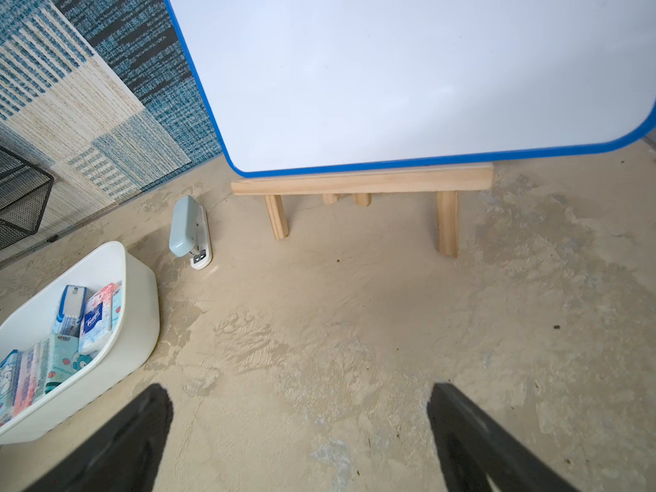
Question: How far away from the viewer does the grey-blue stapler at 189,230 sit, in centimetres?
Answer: about 33.5 cm

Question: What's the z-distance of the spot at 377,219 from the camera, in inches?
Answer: about 12.1 in

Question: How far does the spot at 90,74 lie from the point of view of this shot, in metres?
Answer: about 0.374 m

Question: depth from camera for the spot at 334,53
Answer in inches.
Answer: about 7.4 in

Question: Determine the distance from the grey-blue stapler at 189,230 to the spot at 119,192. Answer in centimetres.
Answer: about 33.2 cm

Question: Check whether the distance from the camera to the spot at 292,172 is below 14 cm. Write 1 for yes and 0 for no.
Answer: 0

